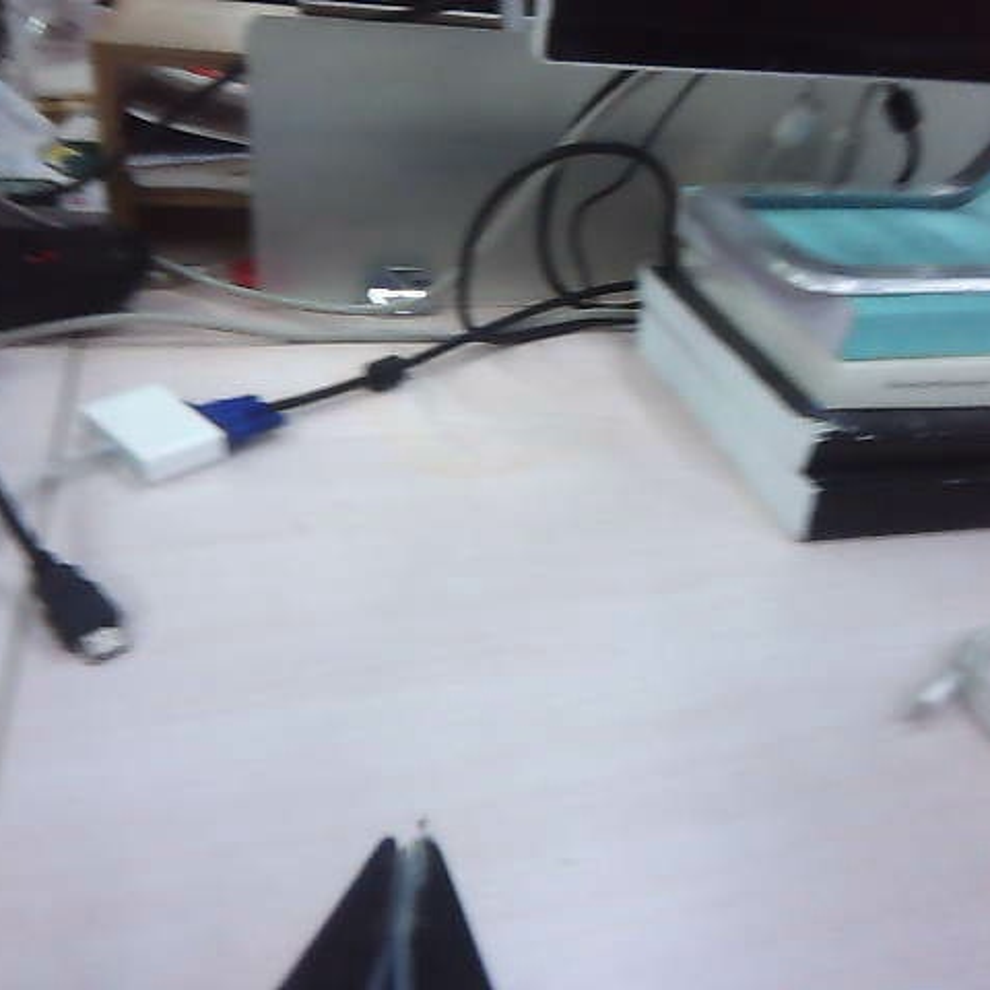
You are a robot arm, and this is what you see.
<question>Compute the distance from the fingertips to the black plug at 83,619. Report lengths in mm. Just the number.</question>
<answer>264</answer>
